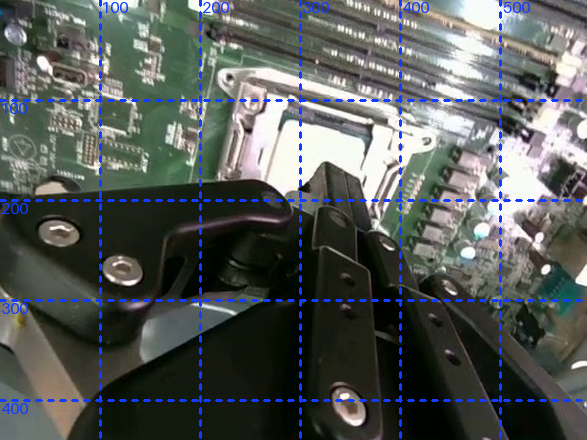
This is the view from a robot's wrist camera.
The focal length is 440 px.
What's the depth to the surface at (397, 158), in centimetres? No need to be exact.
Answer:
about 21 cm
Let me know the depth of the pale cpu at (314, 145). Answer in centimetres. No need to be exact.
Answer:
about 20 cm
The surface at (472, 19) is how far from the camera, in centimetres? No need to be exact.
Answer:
about 18 cm
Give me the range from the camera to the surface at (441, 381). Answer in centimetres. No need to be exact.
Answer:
about 8 cm
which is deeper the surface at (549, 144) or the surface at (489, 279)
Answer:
the surface at (489, 279)
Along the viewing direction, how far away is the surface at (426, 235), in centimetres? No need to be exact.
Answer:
about 23 cm
